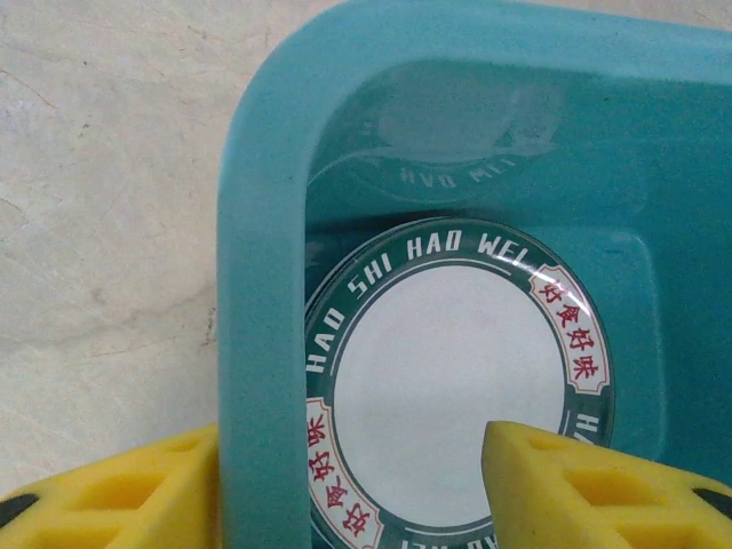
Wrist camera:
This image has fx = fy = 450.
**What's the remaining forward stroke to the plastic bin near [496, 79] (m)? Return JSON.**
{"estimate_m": 0.040}

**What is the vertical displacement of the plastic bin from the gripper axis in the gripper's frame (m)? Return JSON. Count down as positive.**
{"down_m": -0.068}

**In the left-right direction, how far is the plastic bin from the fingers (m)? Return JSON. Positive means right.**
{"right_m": 0.030}

